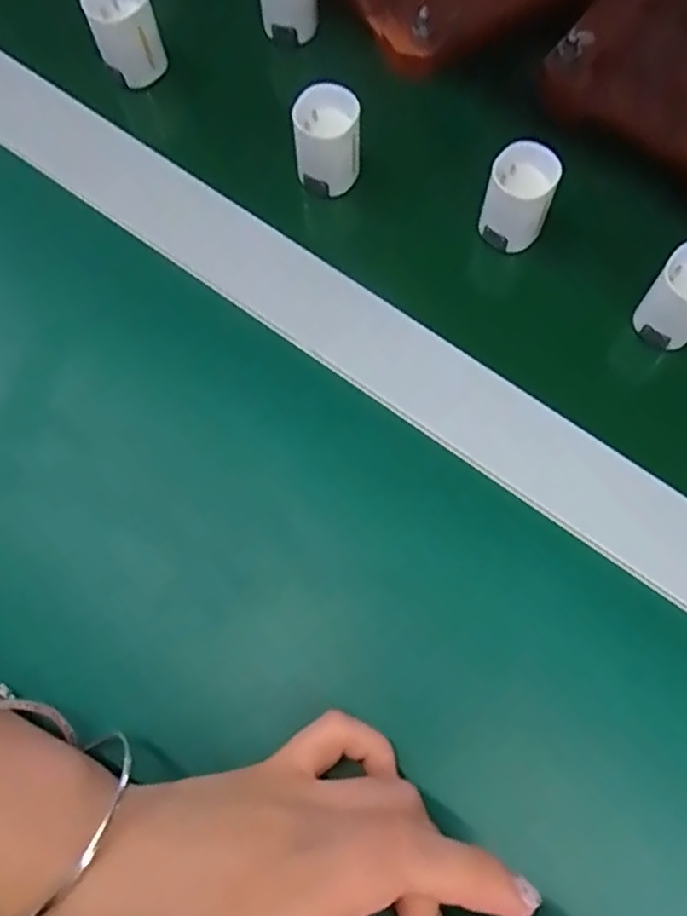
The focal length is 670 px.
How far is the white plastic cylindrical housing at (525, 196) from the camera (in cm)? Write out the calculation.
Edges: (537, 142), (497, 250)
Real size: about 5.3 cm
Size in pixels = sqrt((537 - 497)^2 + (250 - 142)^2) = 115 px
Depth = focal length * real size / size in pixels = 670 * 5.3 / 115 = 30.9 cm
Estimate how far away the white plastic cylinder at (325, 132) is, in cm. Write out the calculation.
Edges: (325, 82), (325, 197)
Real size: about 5.4 cm
Size in pixels = 197 - 82 = 115 px
Depth = focal length * real size / size in pixels = 670 * 5.4 / 115 = 31.5 cm
